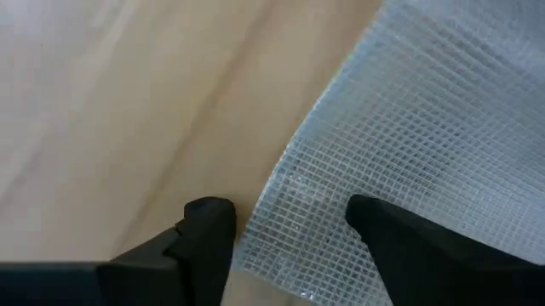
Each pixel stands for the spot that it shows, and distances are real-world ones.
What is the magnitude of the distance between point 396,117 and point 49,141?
112mm

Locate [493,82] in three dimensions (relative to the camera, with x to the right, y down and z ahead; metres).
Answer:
(0.078, -0.026, 0.098)

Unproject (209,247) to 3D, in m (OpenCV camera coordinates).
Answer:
(-0.017, 0.024, 0.072)

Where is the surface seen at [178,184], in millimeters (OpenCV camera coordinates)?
(-31, 9, 89)

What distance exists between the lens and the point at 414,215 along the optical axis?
0.085 meters

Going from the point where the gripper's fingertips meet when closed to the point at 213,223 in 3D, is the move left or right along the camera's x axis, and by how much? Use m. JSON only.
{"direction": "left", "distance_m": 0.027}

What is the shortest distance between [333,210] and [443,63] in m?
0.064

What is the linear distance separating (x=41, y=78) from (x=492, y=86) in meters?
0.147

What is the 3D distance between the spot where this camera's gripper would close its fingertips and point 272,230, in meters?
0.018

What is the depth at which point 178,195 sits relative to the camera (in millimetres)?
89

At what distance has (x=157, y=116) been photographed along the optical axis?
8.4 cm

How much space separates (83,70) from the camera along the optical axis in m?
0.080

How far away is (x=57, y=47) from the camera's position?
7.9cm

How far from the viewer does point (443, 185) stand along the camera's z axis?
0.103 m

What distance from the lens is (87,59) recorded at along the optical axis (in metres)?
0.080

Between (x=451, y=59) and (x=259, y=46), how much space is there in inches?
2.64

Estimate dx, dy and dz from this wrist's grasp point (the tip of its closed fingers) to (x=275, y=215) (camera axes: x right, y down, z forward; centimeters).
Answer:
(-1.0, 0.2, -1.3)

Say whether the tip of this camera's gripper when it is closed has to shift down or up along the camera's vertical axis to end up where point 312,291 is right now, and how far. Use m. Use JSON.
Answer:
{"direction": "down", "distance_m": 0.031}

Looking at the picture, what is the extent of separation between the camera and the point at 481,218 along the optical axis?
107 millimetres

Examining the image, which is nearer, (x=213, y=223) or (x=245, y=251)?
(x=213, y=223)

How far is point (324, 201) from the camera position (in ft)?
0.325

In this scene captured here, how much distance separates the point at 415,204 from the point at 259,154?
62 millimetres

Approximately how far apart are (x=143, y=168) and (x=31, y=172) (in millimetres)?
33
